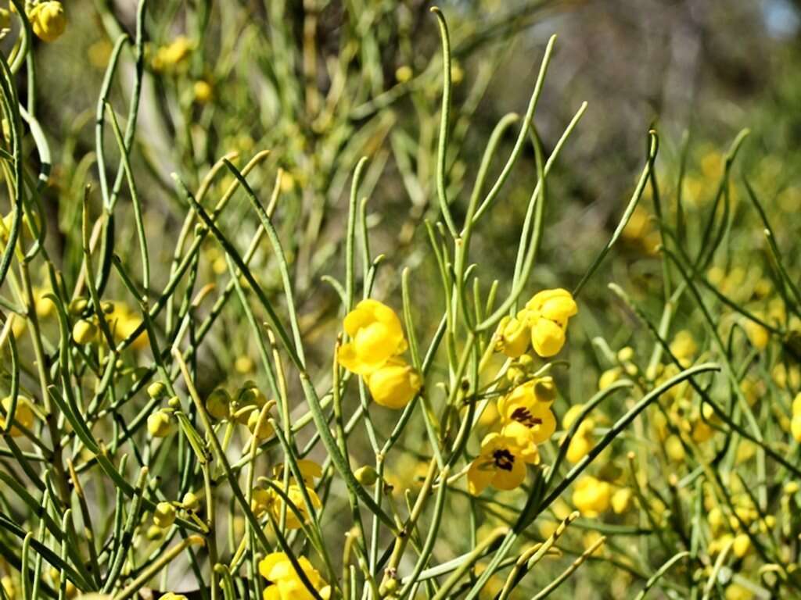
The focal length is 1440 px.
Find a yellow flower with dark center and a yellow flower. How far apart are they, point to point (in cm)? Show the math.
Yellow flower with dark center: at (502, 459), depth ~ 32.6 cm
Yellow flower: at (371, 337), depth ~ 30.8 cm
Offset in the image plane ~ 4.1 cm
Depth offset = 32.6 - 30.8 = 1.8 cm
Distance = sqrt(offset in the image plane**2 + depth offset**2) = sqrt(4.1**2 + 1.8**2) = 4.5 cm
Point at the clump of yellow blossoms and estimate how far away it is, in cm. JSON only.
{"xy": [523, 394], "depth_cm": 32.6}
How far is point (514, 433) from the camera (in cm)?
32.4
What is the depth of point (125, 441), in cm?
37.7
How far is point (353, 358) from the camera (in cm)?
31.3
